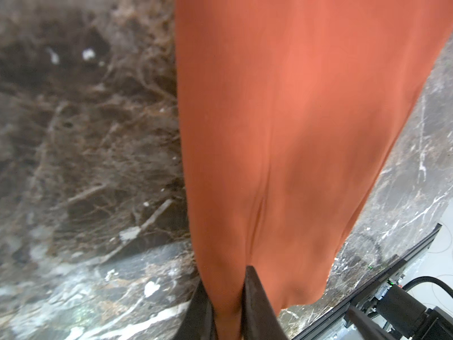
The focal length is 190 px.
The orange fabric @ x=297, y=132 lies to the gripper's right.
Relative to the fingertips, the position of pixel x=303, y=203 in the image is higher.
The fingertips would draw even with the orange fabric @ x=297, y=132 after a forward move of 35mm.
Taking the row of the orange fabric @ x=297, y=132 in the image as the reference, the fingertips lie below it.
